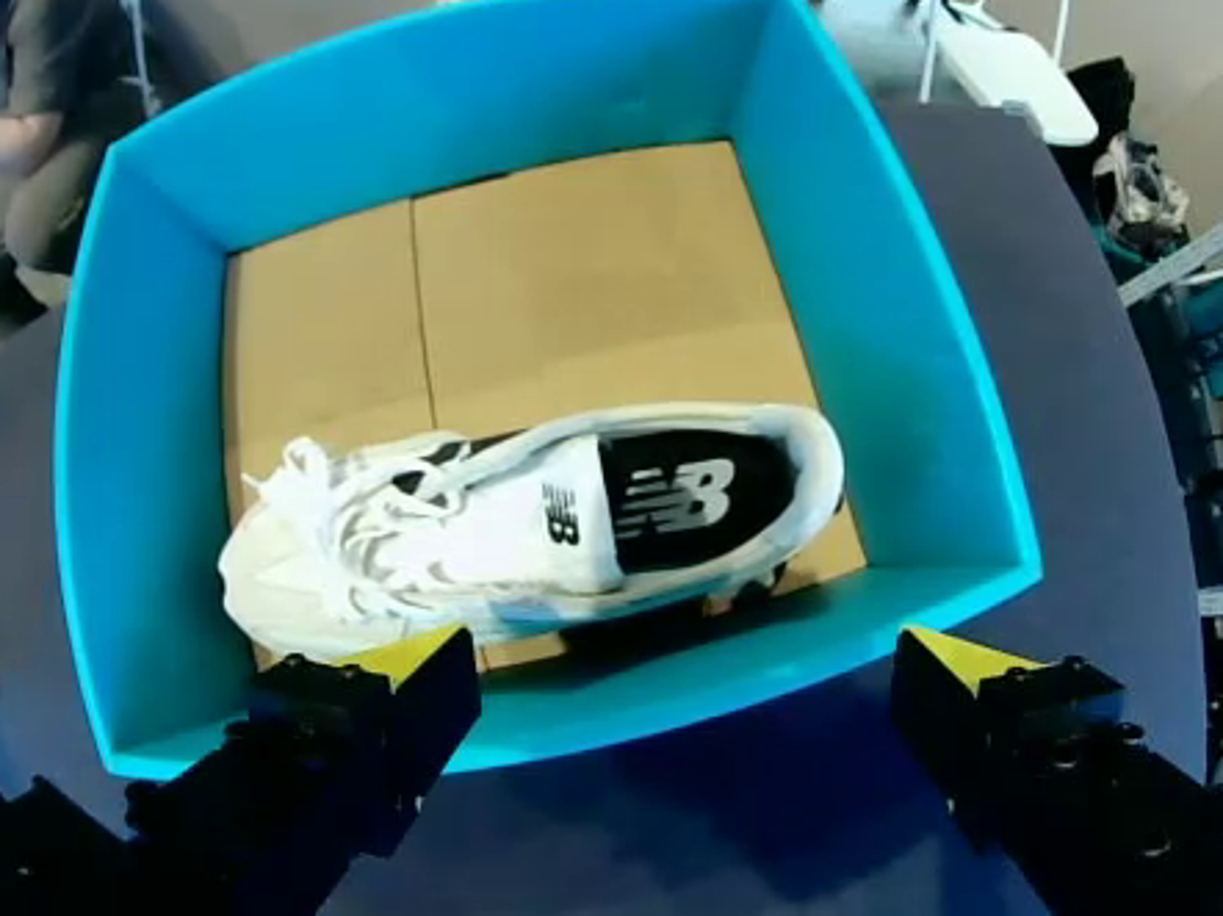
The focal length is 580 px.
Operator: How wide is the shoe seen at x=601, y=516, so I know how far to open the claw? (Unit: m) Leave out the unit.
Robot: 0.068
